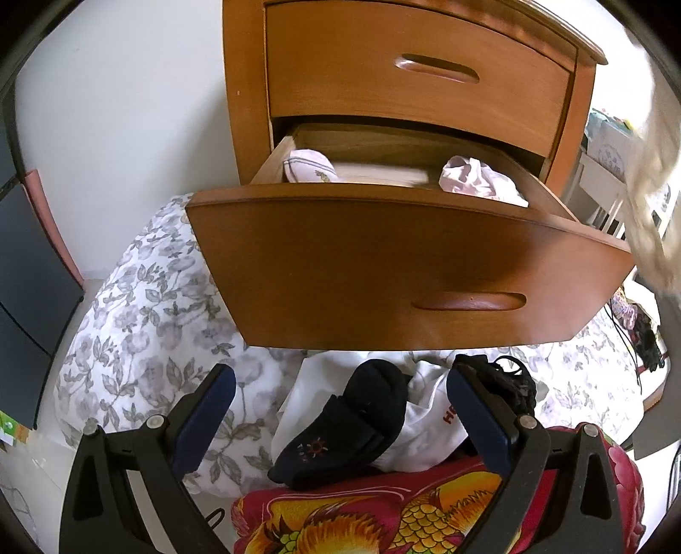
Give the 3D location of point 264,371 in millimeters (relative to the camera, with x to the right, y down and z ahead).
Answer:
(-102, 107, 333)

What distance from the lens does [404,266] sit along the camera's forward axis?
0.15m

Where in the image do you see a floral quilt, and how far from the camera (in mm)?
[140,323], 369 mm

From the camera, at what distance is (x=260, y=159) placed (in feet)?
0.91

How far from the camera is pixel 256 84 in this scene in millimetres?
204

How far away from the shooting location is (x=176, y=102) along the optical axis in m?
0.47

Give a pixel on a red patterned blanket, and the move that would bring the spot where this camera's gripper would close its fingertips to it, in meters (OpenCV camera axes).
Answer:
(382, 511), offset (0.022, 0.076, -0.034)

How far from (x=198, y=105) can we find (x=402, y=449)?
0.83 m

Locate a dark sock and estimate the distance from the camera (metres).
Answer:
(353, 422), 0.200 metres

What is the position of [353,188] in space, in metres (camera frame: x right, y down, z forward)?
(0.007, -0.051, 0.122)

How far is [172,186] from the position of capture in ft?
2.21

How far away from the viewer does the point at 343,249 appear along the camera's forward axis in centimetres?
14.2

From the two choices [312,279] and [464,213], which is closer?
[464,213]

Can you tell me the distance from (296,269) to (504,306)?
15.9cm

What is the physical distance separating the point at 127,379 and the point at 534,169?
2.353ft

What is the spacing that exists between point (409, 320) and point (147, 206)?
3.198 feet

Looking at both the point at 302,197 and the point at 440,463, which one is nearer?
the point at 302,197

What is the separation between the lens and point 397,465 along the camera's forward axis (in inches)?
7.10

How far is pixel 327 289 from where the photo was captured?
0.17 meters
